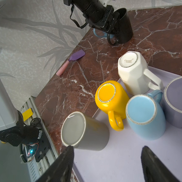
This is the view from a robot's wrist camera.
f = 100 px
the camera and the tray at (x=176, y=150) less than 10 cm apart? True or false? false
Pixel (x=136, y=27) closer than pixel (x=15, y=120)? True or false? false
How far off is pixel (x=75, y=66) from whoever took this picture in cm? about 59.0 cm
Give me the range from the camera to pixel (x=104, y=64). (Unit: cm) about 45.9 cm
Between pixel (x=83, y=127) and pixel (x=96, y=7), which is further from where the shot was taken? pixel (x=96, y=7)
